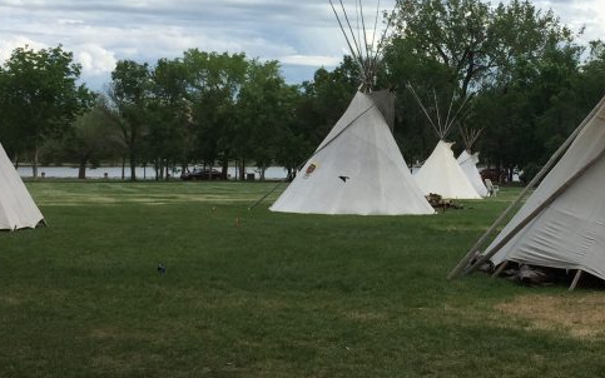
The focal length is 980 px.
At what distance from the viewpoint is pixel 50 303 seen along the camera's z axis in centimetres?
1232

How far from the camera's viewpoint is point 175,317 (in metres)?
11.3

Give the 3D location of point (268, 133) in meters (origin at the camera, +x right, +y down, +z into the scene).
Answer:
(-2.42, -4.13, 73.65)

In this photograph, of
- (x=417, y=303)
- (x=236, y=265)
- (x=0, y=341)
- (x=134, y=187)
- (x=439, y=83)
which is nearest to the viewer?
(x=0, y=341)

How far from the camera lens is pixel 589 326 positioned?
10562 mm

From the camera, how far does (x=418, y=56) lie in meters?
72.7

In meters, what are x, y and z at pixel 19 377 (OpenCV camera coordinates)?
(-2.28, 1.53, 8.53)

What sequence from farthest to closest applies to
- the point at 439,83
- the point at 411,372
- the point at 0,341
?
the point at 439,83, the point at 0,341, the point at 411,372

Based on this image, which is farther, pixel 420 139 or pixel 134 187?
pixel 420 139

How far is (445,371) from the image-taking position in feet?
27.6

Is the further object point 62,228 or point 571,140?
point 62,228

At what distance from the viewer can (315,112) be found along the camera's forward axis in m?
74.7

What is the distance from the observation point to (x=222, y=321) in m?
11.1

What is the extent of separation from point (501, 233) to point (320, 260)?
3134mm

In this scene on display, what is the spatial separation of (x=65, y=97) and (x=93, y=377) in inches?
2552

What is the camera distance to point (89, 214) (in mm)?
28995

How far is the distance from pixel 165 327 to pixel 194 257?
665 centimetres

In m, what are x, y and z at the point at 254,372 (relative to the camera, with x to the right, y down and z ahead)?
(-0.39, 1.55, 8.53)

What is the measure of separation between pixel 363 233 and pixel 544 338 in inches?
497

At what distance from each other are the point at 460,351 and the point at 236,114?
218ft

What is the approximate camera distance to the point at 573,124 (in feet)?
214

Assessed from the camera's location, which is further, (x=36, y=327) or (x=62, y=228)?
(x=62, y=228)

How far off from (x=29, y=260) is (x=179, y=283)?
369cm
